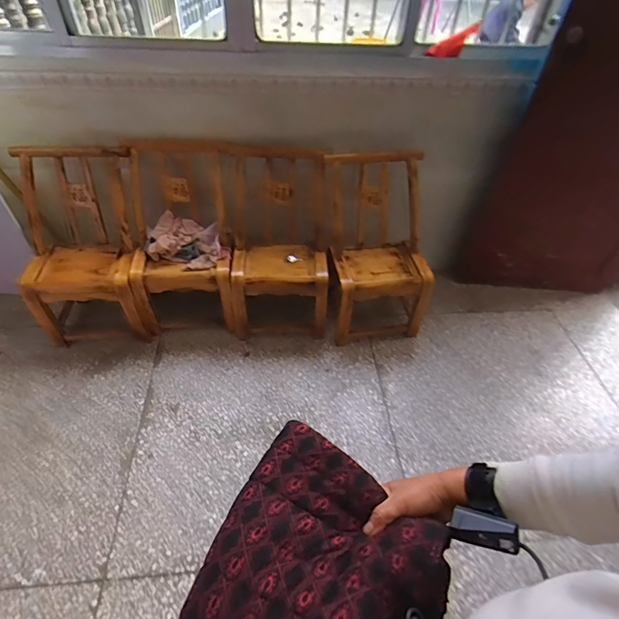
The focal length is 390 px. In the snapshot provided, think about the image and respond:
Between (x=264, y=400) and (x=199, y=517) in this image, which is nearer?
(x=199, y=517)

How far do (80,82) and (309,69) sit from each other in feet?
2.957

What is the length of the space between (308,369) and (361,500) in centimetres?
118.3

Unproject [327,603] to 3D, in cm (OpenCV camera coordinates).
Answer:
(1.8, 29.2, 38.8)

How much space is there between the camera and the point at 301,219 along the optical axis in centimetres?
162.4

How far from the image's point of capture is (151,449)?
1.411 meters

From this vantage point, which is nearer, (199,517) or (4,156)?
(199,517)

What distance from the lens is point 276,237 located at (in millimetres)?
1647

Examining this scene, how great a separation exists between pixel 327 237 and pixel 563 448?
1.200 m

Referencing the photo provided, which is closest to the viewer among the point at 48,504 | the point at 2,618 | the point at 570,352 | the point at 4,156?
the point at 2,618

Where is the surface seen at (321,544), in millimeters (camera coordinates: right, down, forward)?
(14, 268, 446)

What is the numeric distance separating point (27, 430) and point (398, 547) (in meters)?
1.528

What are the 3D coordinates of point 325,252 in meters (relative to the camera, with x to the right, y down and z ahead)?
(0.067, -0.241, 1.631)

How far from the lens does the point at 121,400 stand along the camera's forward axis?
153.6 centimetres

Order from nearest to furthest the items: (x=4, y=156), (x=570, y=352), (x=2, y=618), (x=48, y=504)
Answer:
(x=2, y=618), (x=48, y=504), (x=4, y=156), (x=570, y=352)

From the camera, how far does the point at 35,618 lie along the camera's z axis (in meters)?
1.082

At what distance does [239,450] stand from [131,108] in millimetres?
1300

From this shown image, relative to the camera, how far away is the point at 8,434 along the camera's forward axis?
1.421 metres

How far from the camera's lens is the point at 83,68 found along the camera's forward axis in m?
1.315

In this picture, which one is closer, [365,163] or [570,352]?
[365,163]

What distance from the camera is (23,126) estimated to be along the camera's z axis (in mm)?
1387

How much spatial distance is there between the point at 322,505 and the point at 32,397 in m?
1.514

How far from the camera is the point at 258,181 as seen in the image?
1564mm
